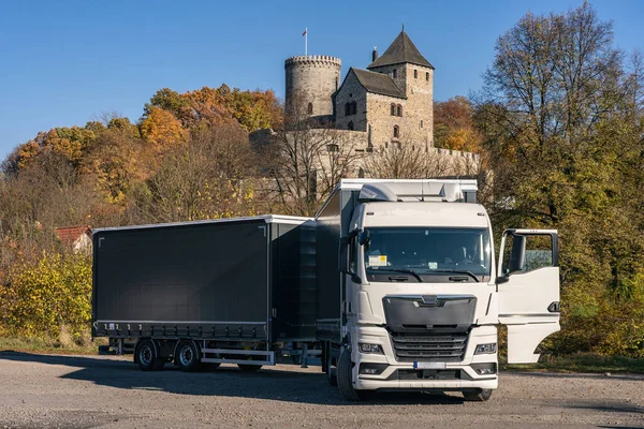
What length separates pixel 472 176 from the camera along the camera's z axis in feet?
169

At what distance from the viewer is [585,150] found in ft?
114

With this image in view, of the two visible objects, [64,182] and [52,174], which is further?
[52,174]

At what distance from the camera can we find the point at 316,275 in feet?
62.2

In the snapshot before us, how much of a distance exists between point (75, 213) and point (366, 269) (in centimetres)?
4817

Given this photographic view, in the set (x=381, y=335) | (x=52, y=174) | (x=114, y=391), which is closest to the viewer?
(x=381, y=335)

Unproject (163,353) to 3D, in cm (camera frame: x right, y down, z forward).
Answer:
(-384, 338, 2211)

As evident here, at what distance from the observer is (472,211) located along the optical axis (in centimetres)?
1442

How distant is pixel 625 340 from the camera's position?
2348 cm

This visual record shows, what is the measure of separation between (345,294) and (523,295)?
2.90 meters

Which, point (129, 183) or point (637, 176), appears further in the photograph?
point (129, 183)

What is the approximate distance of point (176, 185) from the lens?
4388 cm

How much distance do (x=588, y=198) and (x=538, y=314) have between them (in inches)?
748

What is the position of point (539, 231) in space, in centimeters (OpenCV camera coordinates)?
(341, 26, 1430)

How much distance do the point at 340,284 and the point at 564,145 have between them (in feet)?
70.8

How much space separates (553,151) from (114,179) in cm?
5240

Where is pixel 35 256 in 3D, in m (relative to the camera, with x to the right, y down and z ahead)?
(-13.17, 1.95, 41.91)

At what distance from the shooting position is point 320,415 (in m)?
13.0

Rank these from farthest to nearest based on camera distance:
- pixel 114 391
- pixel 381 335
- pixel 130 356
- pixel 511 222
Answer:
1. pixel 511 222
2. pixel 130 356
3. pixel 114 391
4. pixel 381 335

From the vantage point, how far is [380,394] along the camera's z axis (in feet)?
52.5

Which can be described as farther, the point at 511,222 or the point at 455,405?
the point at 511,222

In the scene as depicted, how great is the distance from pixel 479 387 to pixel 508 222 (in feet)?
69.6

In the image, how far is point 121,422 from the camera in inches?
494
